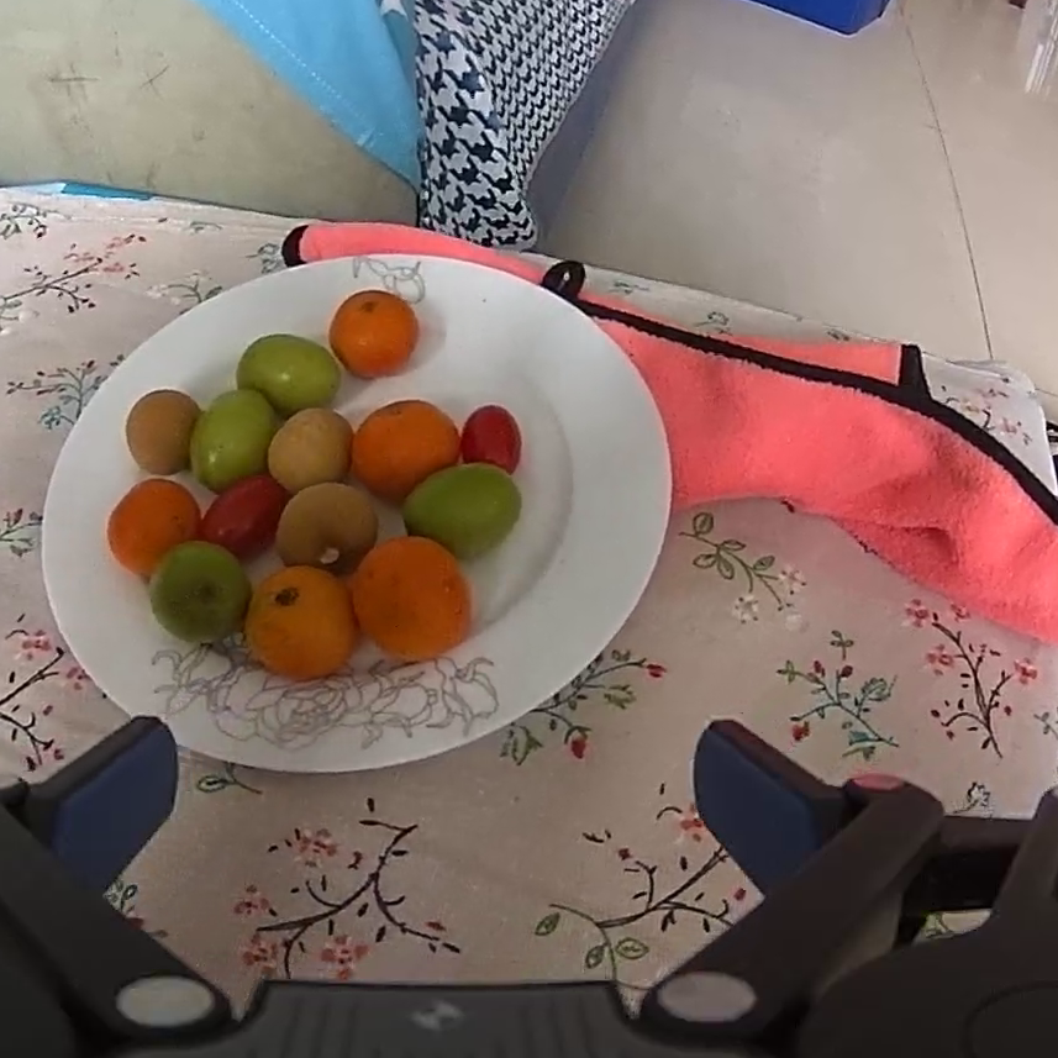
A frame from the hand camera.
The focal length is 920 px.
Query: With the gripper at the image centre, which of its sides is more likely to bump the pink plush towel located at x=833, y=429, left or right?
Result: right
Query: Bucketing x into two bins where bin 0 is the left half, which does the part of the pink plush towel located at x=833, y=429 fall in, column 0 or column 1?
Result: column 1
